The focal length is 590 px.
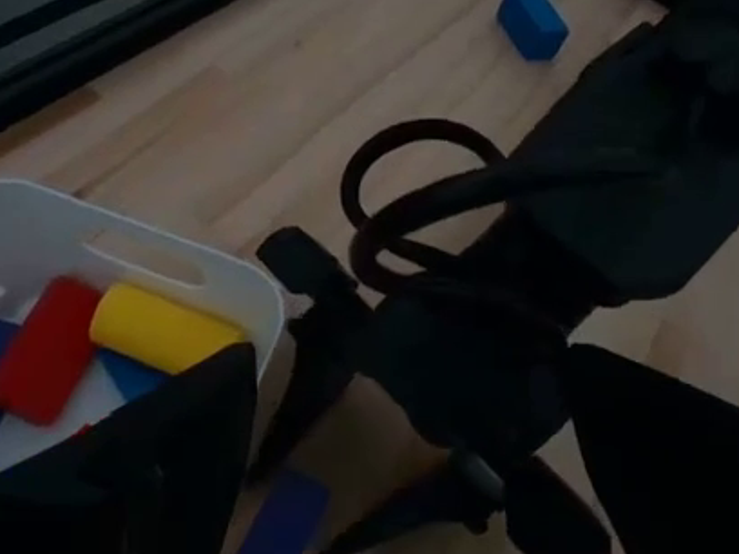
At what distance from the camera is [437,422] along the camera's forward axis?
0.619 feet

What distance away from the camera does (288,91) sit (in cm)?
40.6

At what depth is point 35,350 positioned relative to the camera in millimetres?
250

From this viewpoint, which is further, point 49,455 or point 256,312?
point 256,312

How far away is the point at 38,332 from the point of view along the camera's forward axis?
25.3 cm

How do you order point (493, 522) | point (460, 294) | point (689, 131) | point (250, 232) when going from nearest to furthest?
point (689, 131), point (460, 294), point (493, 522), point (250, 232)

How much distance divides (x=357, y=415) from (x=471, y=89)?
281 millimetres

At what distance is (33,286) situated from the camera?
0.896 feet

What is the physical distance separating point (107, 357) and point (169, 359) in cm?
3.7

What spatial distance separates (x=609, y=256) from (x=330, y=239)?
0.209 metres

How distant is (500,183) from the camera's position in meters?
0.143

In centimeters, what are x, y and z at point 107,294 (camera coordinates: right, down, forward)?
(-11.6, 0.8, 25.9)

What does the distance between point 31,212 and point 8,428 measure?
94mm

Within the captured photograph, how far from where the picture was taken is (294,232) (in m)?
0.256

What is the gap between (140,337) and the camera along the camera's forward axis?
256 mm

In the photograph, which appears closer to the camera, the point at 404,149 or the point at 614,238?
the point at 614,238

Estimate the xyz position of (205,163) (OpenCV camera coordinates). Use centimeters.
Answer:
(-10.0, -6.9, 35.7)

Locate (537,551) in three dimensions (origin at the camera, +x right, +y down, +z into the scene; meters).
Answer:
(0.060, 0.099, 0.212)

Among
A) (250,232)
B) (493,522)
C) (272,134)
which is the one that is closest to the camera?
(493,522)

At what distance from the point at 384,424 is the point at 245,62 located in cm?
27.1

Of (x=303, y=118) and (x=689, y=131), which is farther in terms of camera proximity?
(x=303, y=118)

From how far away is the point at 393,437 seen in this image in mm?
295

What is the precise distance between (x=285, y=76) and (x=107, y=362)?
0.785ft
